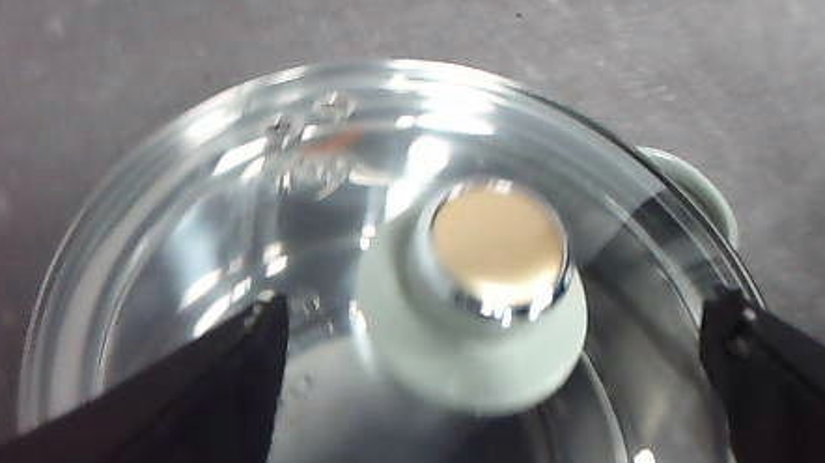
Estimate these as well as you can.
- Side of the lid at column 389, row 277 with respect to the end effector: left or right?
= left
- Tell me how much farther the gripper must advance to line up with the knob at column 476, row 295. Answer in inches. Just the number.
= 3.2
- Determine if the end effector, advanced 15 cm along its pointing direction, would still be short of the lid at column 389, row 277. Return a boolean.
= False
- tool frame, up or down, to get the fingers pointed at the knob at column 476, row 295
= down
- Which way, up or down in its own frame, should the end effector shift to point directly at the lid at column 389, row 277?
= down
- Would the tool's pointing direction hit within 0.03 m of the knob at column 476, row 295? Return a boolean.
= False
